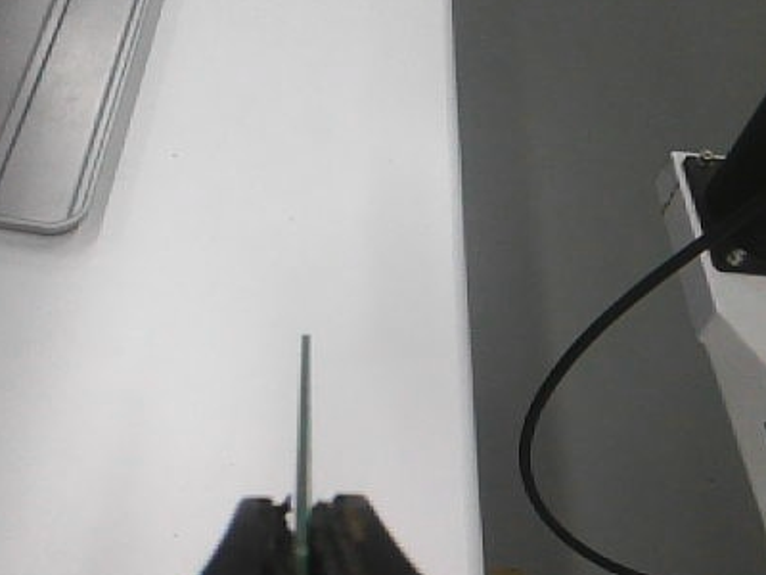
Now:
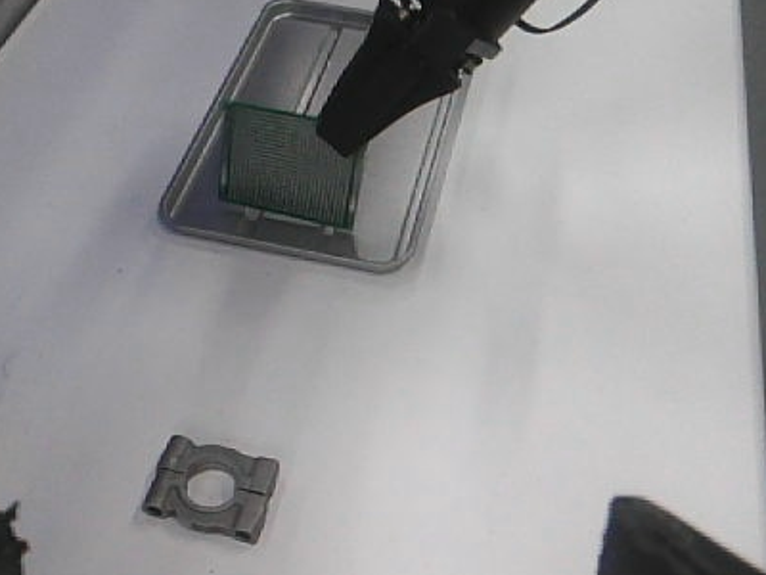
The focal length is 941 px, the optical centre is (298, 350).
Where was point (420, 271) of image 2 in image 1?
[99, 231]
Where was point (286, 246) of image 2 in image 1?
out of view
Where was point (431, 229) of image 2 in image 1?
[114, 181]
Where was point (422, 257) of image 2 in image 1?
[102, 214]
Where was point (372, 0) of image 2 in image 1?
out of view
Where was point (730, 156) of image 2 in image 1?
[437, 91]
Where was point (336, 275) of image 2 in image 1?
out of view
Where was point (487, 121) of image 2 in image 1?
[180, 55]
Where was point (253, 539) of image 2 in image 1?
out of view
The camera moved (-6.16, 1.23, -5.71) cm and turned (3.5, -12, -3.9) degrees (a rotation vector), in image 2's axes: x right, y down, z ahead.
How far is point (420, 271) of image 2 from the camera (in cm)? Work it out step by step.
Match in image 1: (99, 231)
Lens distortion: small
Corrected for the turn = (99, 231) rotated by (-3.5, 12, 3.9) degrees = (306, 285)
Shift in x = 306 - 420 = -114 px
Pixels from centre = 306 - 298 = 8 px
Depth = (focal length · move right - pixels from centre · move ahead) / shift = (941 · (-6.16) - 8 · (-5.71)) / (-114) = (-5796.56 - (-45.68)) / (-114) = -5750.88 / (-114) = 50.4 cm
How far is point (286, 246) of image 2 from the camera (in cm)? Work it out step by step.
Match in image 1: out of view, so can't triangulate
Depth by eye ≈ 50.9 cm
